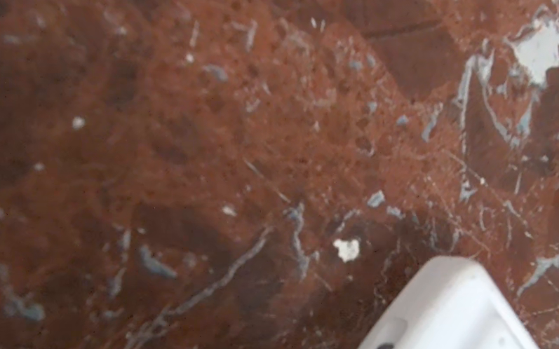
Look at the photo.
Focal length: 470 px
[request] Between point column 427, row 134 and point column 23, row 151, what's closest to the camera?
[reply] Point column 23, row 151.
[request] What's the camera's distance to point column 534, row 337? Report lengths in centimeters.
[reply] 12.3 centimeters.
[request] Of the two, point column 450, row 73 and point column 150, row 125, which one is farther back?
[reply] Point column 450, row 73.
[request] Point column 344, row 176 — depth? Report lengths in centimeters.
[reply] 10.2 centimeters.
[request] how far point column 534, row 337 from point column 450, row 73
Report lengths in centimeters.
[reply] 7.4 centimeters.
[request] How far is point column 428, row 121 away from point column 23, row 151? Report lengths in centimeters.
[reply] 8.1 centimeters.
